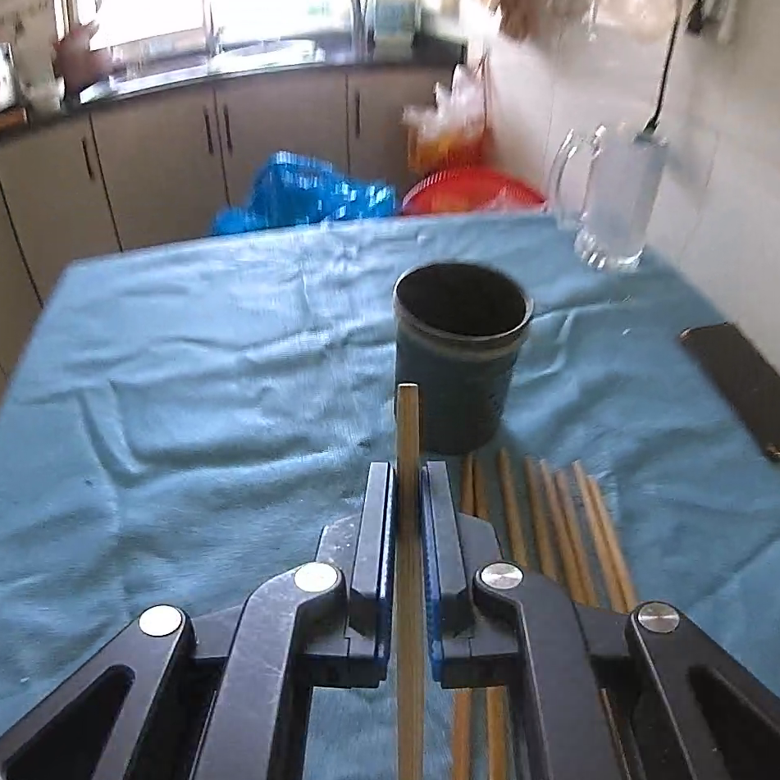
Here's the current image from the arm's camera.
[request] Someone behind the camera is looking at the black phone. Which way should they turn their head to see the dark empty cup, left or right? Return JSON.
[reply] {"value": "left"}
[request] Of the dark empty cup and the black phone, how many sit further right in the photo than the black phone: none or one? Return JSON.
[reply] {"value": "none"}
[request] After turning this image 90 degrees to the right, is the blue cloth at pixel (x=184, y=391) in the bottom or top half? Return JSON.
[reply] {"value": "top"}
